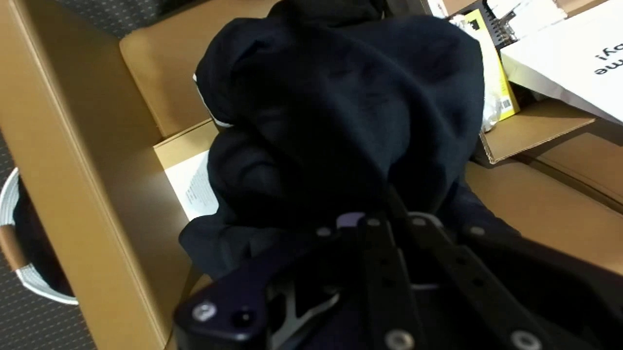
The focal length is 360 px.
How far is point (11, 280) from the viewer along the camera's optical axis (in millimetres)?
1157

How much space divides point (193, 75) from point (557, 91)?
0.636m

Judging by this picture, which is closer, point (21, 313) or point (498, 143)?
point (498, 143)

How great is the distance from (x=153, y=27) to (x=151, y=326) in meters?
0.583

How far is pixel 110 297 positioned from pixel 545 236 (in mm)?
572

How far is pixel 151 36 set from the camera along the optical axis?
2.422 feet

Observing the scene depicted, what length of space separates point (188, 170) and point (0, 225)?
551 mm

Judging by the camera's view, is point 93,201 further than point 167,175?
No

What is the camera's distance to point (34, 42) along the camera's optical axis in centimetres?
50.8

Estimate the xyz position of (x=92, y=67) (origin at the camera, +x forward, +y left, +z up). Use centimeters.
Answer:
(62.0, 38.3, 18.9)

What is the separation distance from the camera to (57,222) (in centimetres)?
51.2

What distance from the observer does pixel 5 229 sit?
87.4cm

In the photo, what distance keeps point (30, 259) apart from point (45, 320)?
1.360ft

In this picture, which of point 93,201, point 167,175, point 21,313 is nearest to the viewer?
point 93,201

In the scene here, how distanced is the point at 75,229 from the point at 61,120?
15.7 cm

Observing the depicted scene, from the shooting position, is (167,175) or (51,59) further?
(167,175)

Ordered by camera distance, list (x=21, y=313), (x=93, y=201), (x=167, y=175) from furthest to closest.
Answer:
(x=21, y=313) → (x=167, y=175) → (x=93, y=201)

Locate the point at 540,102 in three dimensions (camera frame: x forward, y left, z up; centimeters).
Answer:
(62.9, -40.1, 12.9)

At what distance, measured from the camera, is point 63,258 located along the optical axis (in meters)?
0.514

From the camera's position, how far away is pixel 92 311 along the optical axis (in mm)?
515

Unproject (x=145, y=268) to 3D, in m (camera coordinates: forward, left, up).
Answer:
(0.535, 0.251, -0.139)

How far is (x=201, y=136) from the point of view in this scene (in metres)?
0.716

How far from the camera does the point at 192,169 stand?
0.721 meters
